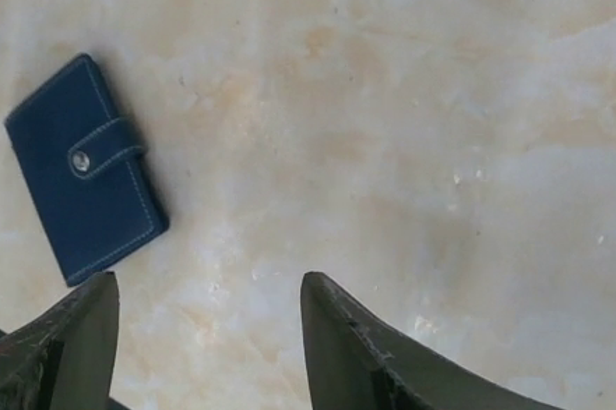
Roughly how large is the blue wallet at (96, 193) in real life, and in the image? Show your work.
True span ≈ 10.5 cm
Edge pixels: (51, 78), (121, 257)
Span in the image = √((121 - 51)² + (257 - 78)²) = 192 px
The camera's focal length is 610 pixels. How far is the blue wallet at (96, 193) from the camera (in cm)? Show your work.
Distance = focal length · true span / span in the image = 610 · 10.5 / 192 = 33.4 cm
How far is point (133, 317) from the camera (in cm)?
32.4
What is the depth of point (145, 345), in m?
0.321
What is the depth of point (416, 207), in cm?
24.5
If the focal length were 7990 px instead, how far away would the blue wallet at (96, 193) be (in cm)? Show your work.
Distance = focal length · true span / span in the image = 7990 · 10.5 / 192 = 437.0 cm
